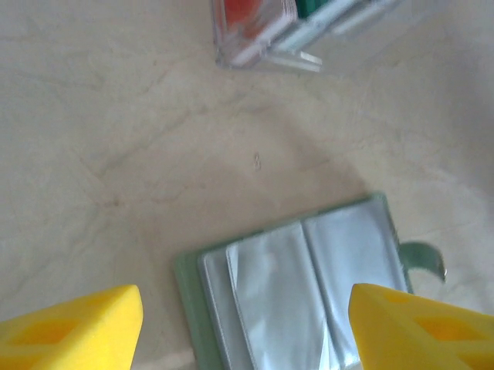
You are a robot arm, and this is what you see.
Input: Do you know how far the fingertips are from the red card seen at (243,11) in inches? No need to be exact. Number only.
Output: 6
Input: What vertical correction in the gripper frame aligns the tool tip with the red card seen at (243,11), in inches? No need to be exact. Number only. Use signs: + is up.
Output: 3
